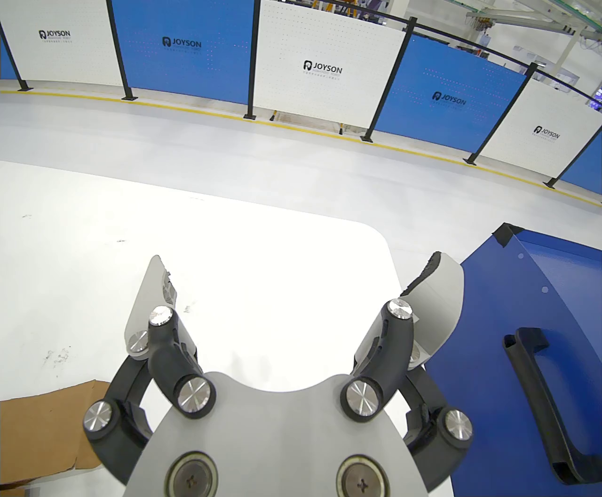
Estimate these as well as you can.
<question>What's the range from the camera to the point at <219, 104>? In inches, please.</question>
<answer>108.1</answer>
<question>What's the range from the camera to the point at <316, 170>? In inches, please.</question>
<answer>77.5</answer>
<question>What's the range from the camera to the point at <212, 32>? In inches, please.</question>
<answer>83.3</answer>
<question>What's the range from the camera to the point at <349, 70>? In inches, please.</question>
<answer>90.4</answer>
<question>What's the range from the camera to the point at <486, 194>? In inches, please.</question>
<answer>85.7</answer>
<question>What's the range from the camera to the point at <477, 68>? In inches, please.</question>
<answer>86.0</answer>
